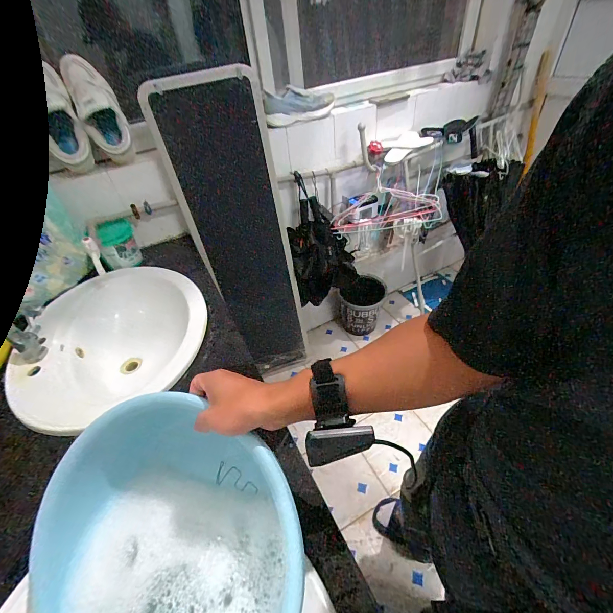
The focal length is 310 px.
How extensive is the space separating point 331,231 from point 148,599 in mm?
1190

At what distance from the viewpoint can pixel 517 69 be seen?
1205 millimetres

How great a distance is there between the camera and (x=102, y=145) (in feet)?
2.844

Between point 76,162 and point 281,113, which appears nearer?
point 76,162

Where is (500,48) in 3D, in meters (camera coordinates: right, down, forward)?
(0.703, -0.933, 1.129)

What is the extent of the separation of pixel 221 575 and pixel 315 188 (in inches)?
46.89

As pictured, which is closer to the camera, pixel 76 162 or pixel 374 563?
pixel 76 162

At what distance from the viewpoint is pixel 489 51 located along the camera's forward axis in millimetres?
1186

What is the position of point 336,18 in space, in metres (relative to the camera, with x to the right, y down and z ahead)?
(0.118, -1.138, 1.233)

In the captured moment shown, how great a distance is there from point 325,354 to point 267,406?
52.04 inches

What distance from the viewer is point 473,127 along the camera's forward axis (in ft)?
4.083

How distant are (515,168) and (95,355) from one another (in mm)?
1591

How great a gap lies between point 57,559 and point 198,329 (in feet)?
1.630

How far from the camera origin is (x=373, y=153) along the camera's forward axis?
1197 millimetres

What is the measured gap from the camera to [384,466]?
47.65 inches

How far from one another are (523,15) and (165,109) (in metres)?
1.225

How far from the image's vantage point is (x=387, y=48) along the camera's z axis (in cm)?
169.5

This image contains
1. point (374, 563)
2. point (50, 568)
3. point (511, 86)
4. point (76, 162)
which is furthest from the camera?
point (511, 86)

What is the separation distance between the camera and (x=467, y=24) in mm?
1142

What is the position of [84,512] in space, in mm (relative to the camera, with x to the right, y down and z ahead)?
(-299, 277, 420)

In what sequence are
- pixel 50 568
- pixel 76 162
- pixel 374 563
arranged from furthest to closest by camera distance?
pixel 374 563 > pixel 76 162 > pixel 50 568

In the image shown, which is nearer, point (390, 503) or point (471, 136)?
point (390, 503)

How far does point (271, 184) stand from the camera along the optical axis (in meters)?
1.156
